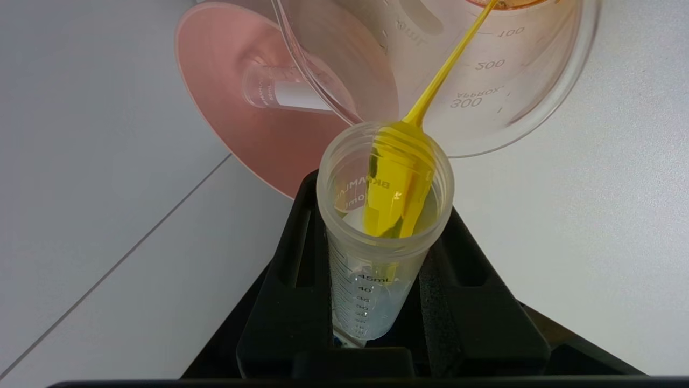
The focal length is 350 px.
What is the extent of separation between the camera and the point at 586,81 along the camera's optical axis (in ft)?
0.55

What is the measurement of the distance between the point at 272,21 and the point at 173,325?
0.49m

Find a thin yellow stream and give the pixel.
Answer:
(449, 59)

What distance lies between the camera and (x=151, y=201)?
0.35 m

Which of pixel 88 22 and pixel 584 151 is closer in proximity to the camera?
pixel 584 151

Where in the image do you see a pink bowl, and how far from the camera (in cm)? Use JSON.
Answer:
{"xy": [242, 108], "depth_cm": 26.6}

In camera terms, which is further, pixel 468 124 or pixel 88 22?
pixel 88 22

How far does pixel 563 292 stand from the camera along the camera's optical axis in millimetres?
300

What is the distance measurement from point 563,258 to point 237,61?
0.942ft

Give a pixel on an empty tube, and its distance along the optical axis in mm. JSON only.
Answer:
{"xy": [280, 94], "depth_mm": 225}

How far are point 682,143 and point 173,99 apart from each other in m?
0.35

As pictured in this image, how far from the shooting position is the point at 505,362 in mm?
63

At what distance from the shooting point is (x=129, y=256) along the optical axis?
35.6 centimetres

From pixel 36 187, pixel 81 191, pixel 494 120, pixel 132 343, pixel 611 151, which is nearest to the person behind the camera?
pixel 494 120

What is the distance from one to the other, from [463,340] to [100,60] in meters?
0.28

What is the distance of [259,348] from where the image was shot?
0.211 feet

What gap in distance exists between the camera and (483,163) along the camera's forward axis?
0.24 m

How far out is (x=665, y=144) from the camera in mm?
169

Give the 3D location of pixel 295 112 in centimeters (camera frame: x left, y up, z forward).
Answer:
(3.6, 6.3, 27.8)

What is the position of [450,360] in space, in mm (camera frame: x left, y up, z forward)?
(-22, -34, 69)
